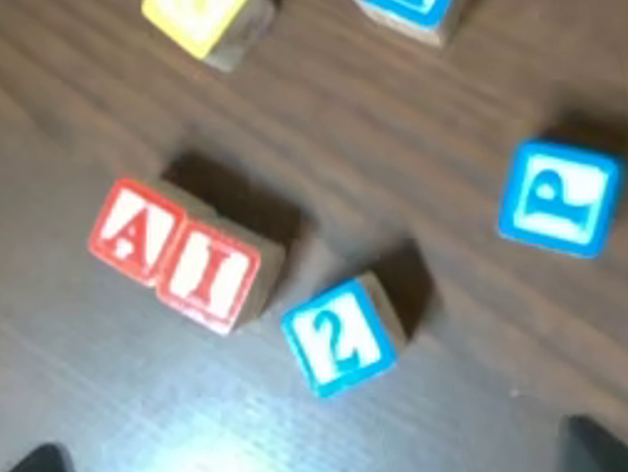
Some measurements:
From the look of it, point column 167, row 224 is 27.3 centimetres from the camera.
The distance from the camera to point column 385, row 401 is 28.7 centimetres.
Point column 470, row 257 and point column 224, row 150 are 9.7 centimetres apart.
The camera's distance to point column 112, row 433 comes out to 31.5 centimetres.
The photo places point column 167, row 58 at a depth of 30.3 centimetres.
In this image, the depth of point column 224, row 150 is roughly 29.9 centimetres.
